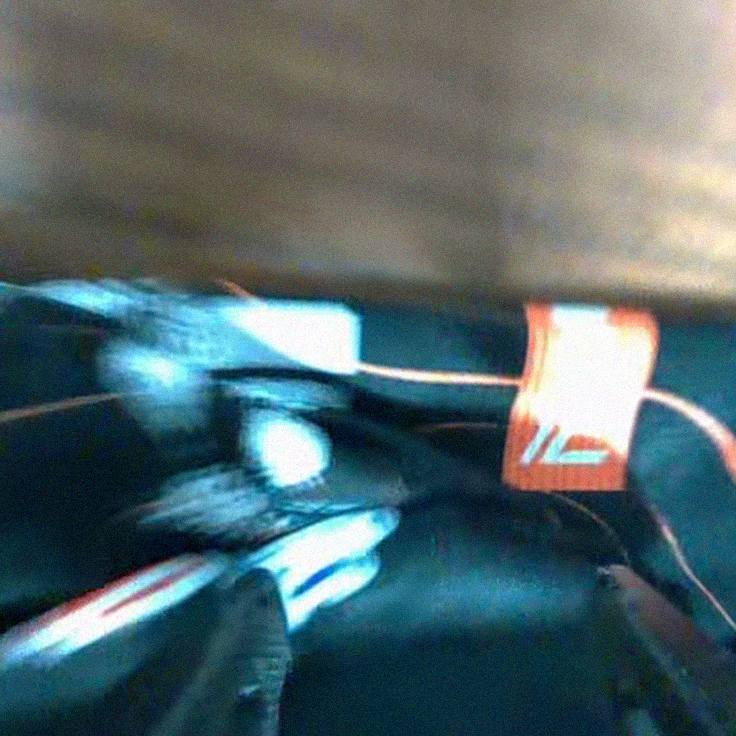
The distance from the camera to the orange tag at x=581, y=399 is 13 cm.
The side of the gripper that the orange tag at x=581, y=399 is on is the right.
